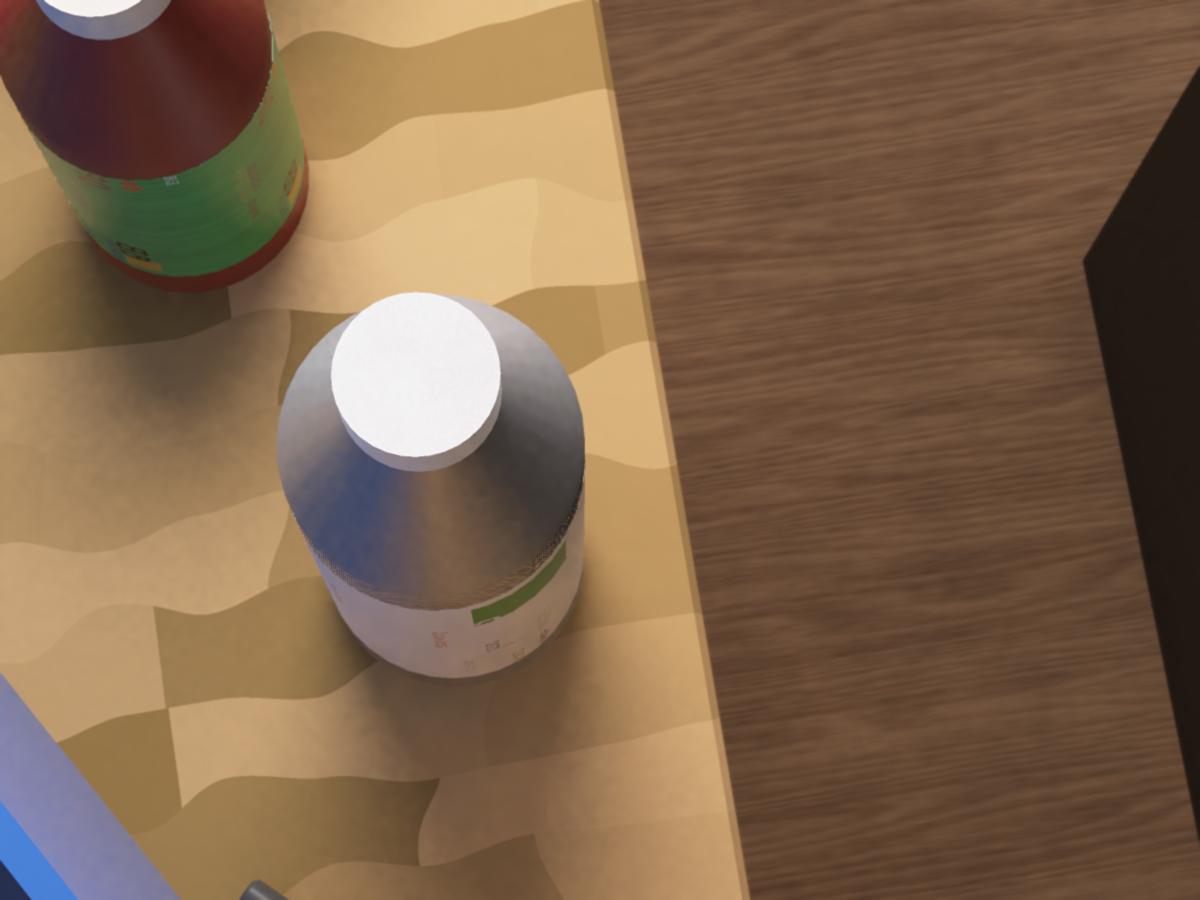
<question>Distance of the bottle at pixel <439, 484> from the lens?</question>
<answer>21.8 inches</answer>
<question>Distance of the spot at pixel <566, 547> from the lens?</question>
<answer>24.3 inches</answer>
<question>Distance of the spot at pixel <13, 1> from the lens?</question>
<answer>24.4 inches</answer>
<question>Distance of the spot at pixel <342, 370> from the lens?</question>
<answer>21.0 inches</answer>
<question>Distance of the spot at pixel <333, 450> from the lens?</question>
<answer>22.1 inches</answer>
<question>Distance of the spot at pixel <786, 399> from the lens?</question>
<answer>64.4 inches</answer>
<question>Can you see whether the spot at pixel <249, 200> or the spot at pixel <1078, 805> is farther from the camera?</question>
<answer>The spot at pixel <1078, 805></answer>
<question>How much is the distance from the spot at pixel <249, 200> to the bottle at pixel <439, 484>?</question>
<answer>5.9 inches</answer>
